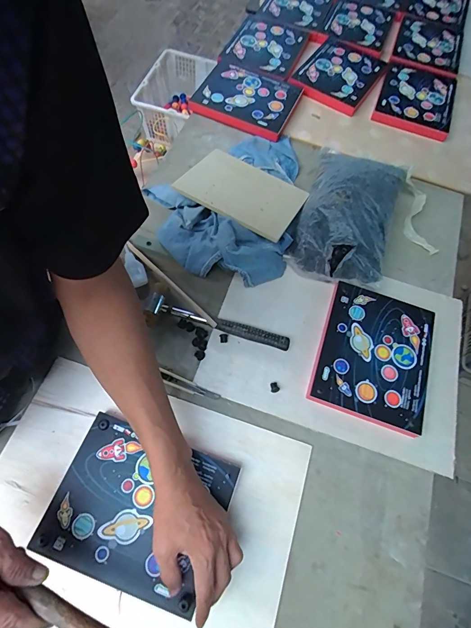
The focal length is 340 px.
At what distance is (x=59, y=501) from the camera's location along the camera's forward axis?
0.42 m

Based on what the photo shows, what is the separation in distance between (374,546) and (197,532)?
0.25 meters

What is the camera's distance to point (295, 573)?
423 mm

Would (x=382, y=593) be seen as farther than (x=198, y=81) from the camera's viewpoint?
No

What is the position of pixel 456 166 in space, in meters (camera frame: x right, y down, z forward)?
(0.442, -0.294, 0.676)

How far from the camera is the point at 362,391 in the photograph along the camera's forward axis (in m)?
0.50

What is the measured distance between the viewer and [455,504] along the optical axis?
43.93 inches

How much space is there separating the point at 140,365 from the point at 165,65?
1.47 m

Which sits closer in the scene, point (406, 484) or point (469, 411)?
point (406, 484)

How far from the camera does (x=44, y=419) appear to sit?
0.47m

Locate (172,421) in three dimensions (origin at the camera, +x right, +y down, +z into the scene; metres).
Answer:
(-0.075, 0.128, 0.402)

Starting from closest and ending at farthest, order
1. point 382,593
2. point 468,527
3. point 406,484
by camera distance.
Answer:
point 382,593 < point 406,484 < point 468,527

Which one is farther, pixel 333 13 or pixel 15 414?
pixel 333 13

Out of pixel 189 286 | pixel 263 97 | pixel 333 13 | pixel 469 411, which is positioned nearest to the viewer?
pixel 189 286

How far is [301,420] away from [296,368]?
7.7cm

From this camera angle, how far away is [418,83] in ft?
2.64

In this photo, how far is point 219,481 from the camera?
44.1 cm

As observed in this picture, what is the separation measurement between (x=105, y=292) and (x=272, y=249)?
12.34 inches

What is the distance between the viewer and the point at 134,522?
0.41 metres

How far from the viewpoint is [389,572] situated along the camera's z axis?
1.415 feet

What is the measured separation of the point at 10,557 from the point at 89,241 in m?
0.30

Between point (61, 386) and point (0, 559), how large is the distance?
0.738ft

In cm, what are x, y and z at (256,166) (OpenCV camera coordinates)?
(4.1, -29.2, 66.9)
